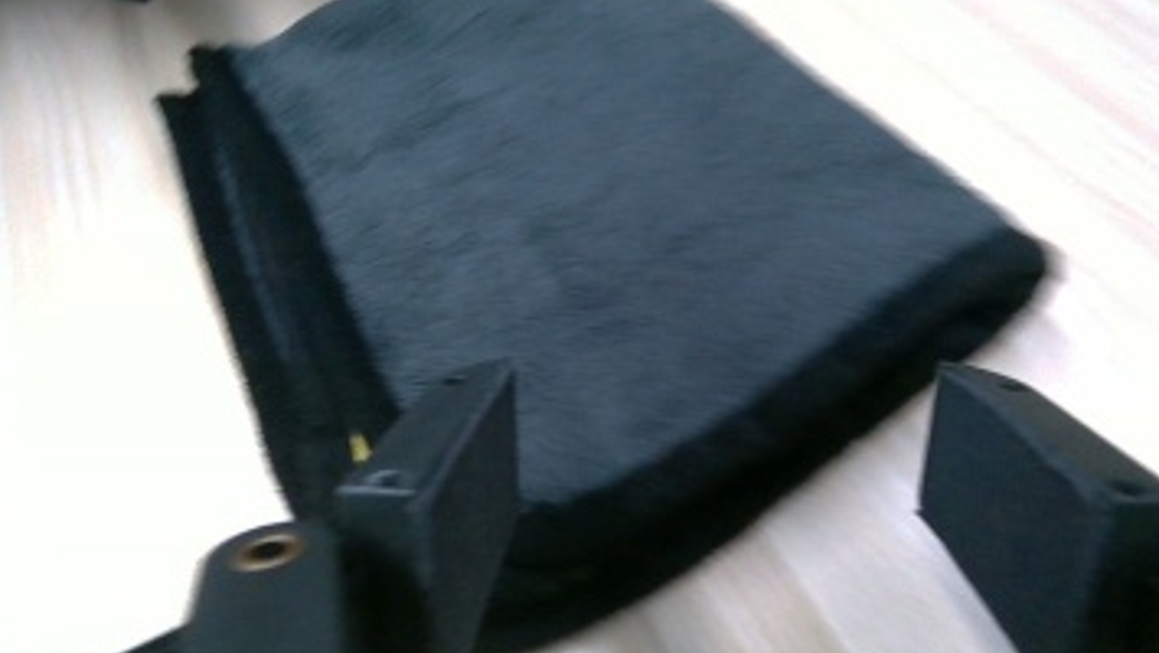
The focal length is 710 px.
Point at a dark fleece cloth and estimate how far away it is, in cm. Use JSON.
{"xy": [520, 168], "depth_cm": 18.2}
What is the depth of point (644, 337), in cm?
15.2
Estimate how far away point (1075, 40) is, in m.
0.211
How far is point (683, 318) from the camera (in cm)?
15.4
